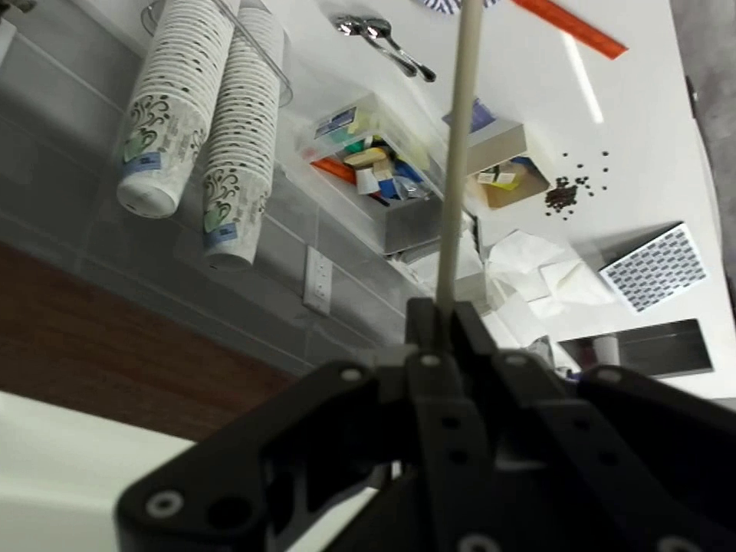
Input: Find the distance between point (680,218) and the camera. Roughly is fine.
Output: About 1.22 m
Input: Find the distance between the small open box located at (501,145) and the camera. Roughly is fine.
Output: About 1.00 m
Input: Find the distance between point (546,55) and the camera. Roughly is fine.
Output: About 0.86 m
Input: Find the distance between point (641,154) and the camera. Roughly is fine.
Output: About 1.05 m
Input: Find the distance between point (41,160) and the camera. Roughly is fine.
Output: About 0.58 m
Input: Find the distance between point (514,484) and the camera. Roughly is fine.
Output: About 0.09 m
